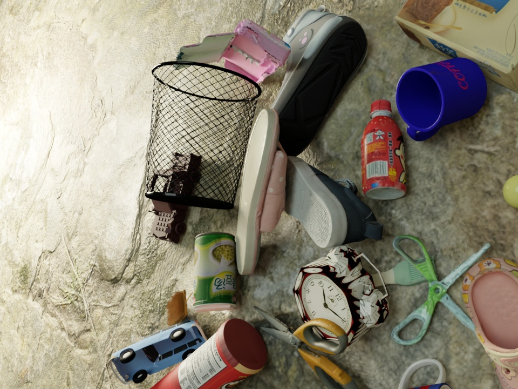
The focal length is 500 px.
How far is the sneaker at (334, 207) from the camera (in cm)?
71.3
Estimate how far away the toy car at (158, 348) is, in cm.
80.2
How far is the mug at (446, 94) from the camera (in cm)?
64.3
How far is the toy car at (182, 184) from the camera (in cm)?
92.4
